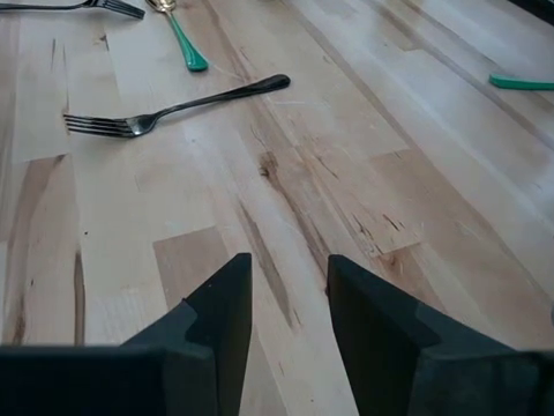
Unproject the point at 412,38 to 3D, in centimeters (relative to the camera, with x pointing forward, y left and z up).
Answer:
(44.4, -15.8, 19.8)

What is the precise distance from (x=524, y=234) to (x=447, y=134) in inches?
4.23

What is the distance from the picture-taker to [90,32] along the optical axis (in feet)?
1.312

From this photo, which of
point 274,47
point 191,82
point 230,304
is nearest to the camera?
point 230,304

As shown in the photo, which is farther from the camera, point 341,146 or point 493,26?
point 493,26

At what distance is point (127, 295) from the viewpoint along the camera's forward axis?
21.6 centimetres

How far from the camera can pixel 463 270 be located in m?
0.248

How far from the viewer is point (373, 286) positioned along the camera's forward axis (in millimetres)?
84

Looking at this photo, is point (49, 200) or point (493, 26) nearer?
point (49, 200)

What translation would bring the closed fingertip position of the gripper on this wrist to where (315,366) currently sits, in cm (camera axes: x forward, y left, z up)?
(9.2, -1.6, -6.7)

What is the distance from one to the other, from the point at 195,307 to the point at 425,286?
0.202 m

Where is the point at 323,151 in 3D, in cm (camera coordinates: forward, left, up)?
(30.9, -3.8, 4.6)

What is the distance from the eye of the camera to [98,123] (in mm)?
298

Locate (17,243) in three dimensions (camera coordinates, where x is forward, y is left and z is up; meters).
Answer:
(0.230, 0.166, -0.023)

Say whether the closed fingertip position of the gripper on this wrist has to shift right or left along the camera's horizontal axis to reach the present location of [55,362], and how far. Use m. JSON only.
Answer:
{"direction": "left", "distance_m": 0.025}

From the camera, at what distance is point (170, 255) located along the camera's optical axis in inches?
9.27

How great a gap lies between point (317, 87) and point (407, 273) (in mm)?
205

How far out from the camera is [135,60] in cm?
37.2

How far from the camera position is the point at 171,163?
0.938 ft

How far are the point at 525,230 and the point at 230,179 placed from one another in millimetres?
215

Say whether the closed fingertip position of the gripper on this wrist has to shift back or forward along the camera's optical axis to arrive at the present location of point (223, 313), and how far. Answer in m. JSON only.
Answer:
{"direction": "back", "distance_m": 0.041}

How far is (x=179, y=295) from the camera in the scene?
22.0 centimetres

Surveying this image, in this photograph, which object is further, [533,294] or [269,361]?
[533,294]

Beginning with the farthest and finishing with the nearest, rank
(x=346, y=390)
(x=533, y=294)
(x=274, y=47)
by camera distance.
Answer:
(x=274, y=47) → (x=533, y=294) → (x=346, y=390)

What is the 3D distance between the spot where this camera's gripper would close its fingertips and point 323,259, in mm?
138

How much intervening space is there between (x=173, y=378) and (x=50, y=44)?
455 millimetres

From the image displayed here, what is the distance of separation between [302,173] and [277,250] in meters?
0.073
